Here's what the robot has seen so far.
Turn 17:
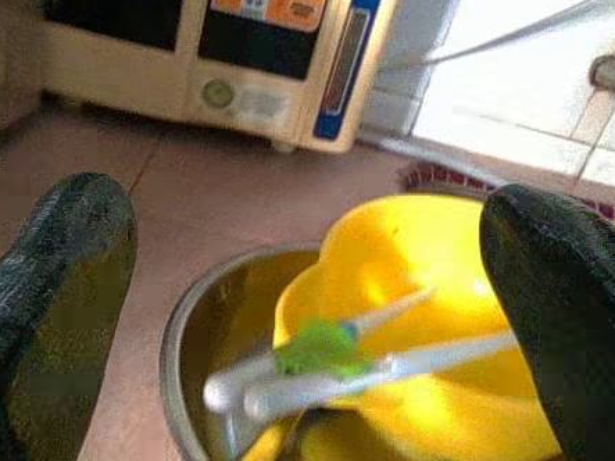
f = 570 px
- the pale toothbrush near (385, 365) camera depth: 161 mm
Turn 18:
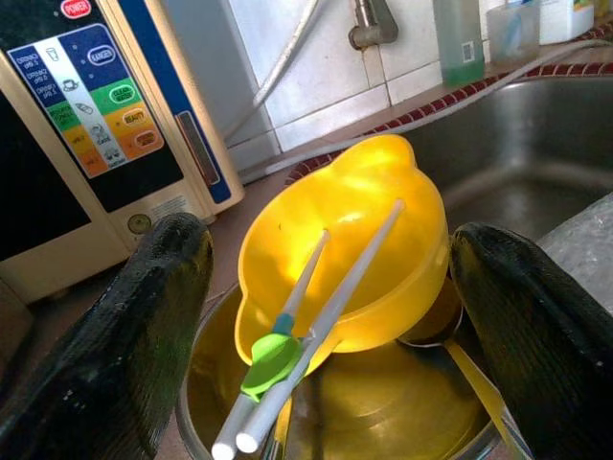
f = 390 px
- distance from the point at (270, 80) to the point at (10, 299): 373 mm
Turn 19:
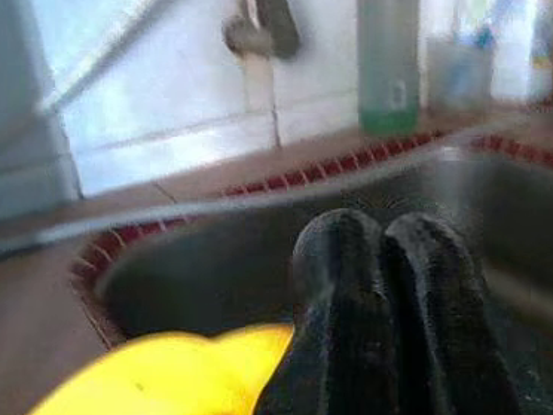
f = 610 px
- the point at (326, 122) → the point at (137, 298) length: 281 mm
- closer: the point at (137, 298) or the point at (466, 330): the point at (466, 330)
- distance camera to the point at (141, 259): 448 mm
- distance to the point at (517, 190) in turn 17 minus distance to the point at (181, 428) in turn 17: -54 mm
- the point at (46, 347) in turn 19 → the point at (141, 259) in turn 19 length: 121 mm
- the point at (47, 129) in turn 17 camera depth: 343 mm
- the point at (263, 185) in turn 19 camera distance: 522 mm
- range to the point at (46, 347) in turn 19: 337 mm
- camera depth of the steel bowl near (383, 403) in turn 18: 182 mm
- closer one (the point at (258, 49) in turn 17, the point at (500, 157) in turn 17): the point at (258, 49) in turn 17
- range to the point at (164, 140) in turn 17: 379 mm
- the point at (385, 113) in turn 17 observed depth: 550 mm
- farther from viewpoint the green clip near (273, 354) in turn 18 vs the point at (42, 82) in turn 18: the point at (42, 82) in turn 18
